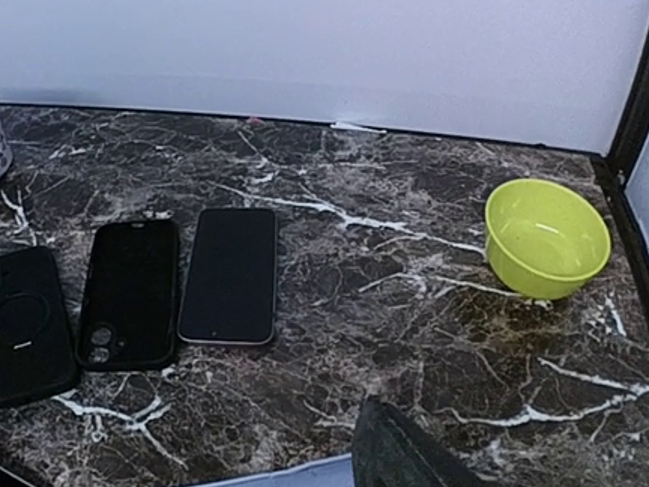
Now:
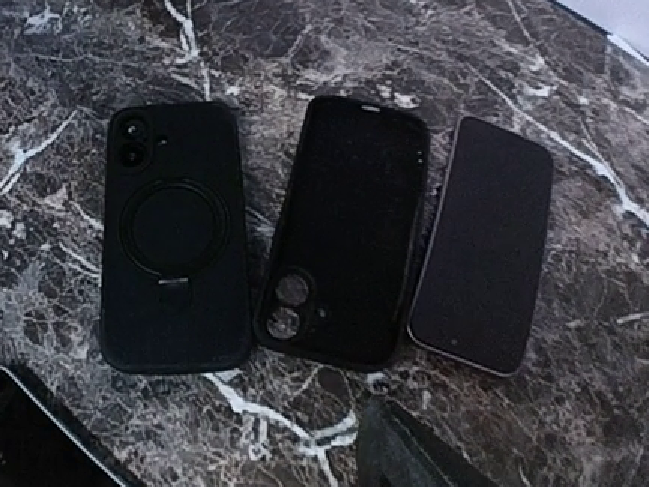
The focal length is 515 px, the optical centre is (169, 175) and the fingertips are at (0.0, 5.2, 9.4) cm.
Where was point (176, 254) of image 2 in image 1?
[23, 331]
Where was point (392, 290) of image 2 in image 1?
[165, 318]
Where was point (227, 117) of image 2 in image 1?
[46, 252]
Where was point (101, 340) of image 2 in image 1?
out of view
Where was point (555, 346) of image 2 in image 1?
[305, 320]
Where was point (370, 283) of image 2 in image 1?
[149, 318]
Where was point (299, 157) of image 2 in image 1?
[92, 263]
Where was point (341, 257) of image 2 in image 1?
[128, 309]
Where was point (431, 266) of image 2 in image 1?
[188, 298]
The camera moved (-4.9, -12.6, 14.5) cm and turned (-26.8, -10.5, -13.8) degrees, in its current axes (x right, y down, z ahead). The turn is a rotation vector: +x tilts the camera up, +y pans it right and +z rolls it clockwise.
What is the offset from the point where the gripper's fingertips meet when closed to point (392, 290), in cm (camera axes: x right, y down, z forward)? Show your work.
Same point in image 1: (165, 318)
Lens distortion: noticeable, but triangulation still works here
Without the rotation = (165, 318) rotated by (26.8, 10.5, 13.8) degrees = (256, 81)
Parallax in y = 81 - 290 = -209 px
Pixels from centre = 81 - 175 = -94 px
Depth = (focal length * move down - pixels from centre * move ahead) / parallax = (515 * (-12.6) - (-94) * 14.5) / (-209) = (-6489 - (-1363)) / (-209) = -5126 / (-209) = 24.5 cm
Right of the camera: about 11.6 cm
Down from the camera: about 6.0 cm
From the fingertips = (right, down, depth) - fingertips = (11.6, 6.0, 24.5) - (0.0, 5.2, 9.4) = (11.6, 0.8, 15.1) cm
Would closing now pinch that exact spot? no
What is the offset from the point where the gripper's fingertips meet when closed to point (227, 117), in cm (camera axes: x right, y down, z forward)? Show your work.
Same point in image 1: (46, 252)
Lens distortion: small
Without the rotation = (46, 252) rotated by (26.8, 10.5, 13.8) degrees = (155, -14)
Parallax in y = -14 - 117 = -131 px
Pixels from centre = -14 - 175 = -189 px
Depth = (focal length * move down - pixels from centre * move ahead) / parallax = (515 * (-12.6) - (-189) * 14.5) / (-131) = (-6489 - (-2740.5)) / (-131) = -3748.5 / (-131) = 28.6 cm
Right of the camera = (x - centre x) * depth / focal length = (227 - 169) * 28.6 / 515 = 3.2 cm
Down from the camera = (y - centre y) * depth / focal length = (117 - 175) * 28.6 / 515 = -3.2 cm
From the fingertips = (right, down, depth) - fingertips = (3.2, -3.2, 28.6) - (0.0, 5.2, 9.4) = (3.2, -8.4, 19.2) cm
Would closing now pinch that exact spot? no
